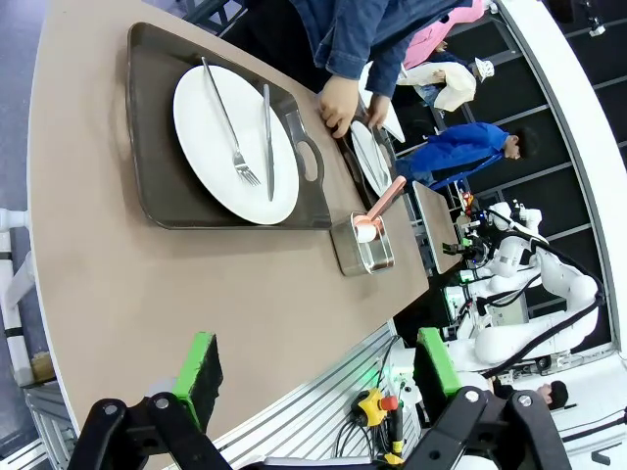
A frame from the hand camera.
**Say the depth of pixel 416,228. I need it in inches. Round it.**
Approximately 87 in.

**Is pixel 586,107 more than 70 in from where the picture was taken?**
Yes.

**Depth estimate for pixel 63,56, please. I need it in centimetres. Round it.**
Approximately 28 cm.

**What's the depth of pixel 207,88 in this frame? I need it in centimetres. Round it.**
Approximately 46 cm.

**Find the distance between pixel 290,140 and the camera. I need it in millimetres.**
Approximately 639 mm.

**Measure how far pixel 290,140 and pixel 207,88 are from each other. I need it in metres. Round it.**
Approximately 0.21 m.

